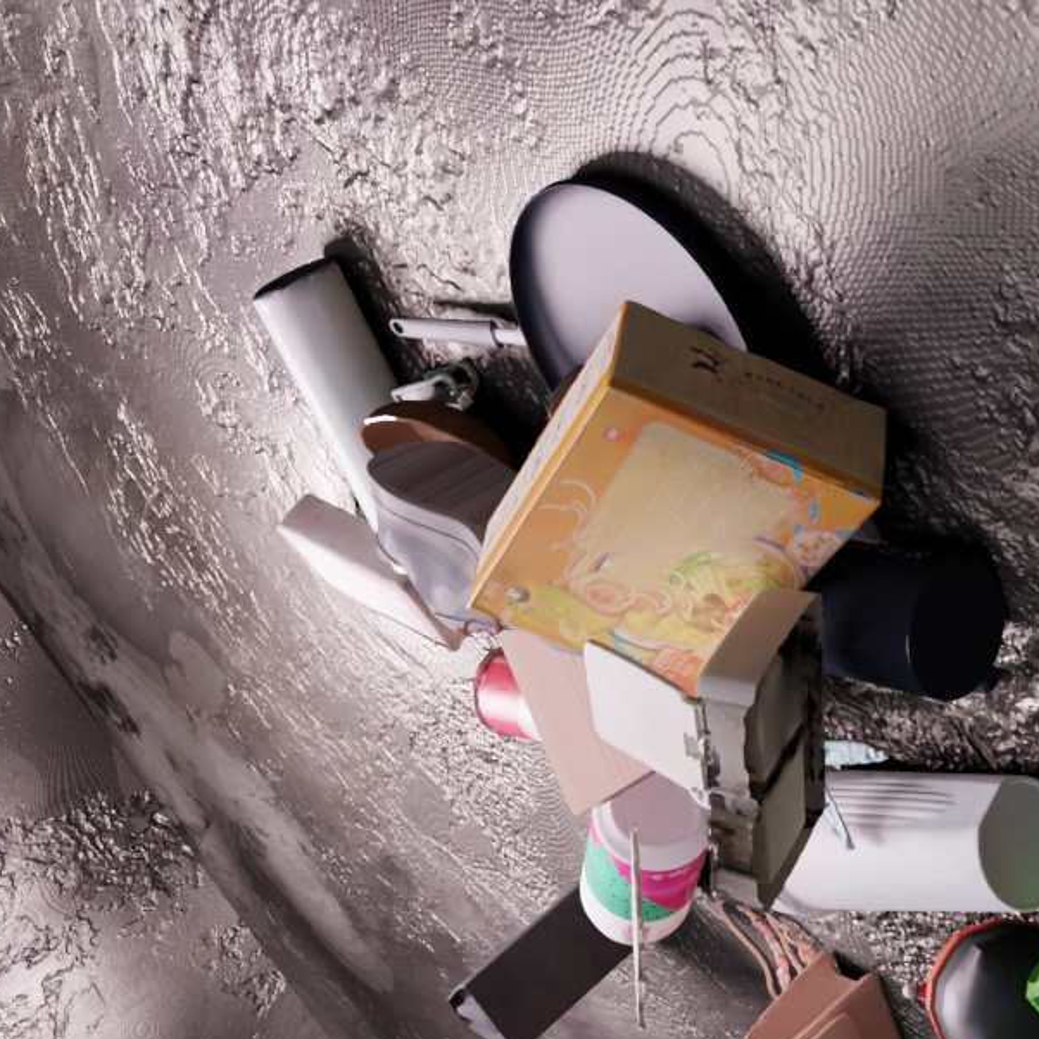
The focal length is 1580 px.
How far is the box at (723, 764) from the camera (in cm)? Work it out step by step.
Edge pixels: (765, 590), (765, 910)
True span across the view ~ 15.4 cm
Span in pixels = 910 - 590 = 320 px
Distance = focal length * true span / span in pixels = 1580 * 15.4 / 320 = 76.0 cm
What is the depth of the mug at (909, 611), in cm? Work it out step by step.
Edge pixels: (823, 617), (1009, 617)
True span across the view ~ 9.5 cm
Span in pixels = 1009 - 823 = 186 px
Distance = focal length * true span / span in pixels = 1580 * 9.5 / 186 = 80.7 cm
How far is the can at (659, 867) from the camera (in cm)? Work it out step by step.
Edge pixels: (651, 774), (651, 944)
True span across the view ~ 12.9 cm
Span in pixels = 944 - 774 = 170 px
Distance = focal length * true span / span in pixels = 1580 * 12.9 / 170 = 119.9 cm
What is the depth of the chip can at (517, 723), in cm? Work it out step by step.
Edge pixels: (472, 684), (704, 748)
True span across the view ~ 17.1 cm
Span in pixels = sqrt((704 - 472)**2 + (748 - 684)**2) = 241 px
Distance = focal length * true span / span in pixels = 1580 * 17.1 / 241 = 112.1 cm
